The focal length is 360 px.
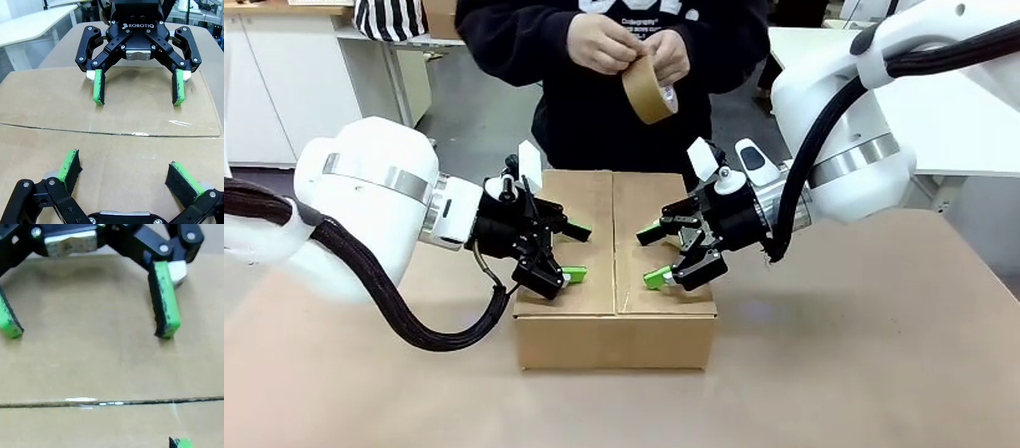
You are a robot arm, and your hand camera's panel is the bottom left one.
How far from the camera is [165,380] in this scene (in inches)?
7.17

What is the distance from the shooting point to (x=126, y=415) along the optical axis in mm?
168

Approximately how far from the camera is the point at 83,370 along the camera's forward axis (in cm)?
18.3

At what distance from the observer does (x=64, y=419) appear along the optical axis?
0.163m

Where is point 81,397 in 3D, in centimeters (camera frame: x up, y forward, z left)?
(-3.0, 17.2, 1.5)

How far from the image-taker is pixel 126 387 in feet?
0.585

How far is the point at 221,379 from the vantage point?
184 mm

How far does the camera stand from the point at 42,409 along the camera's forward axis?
6.53 inches

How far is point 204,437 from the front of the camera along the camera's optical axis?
16.1 cm

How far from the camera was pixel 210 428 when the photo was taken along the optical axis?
16.4cm
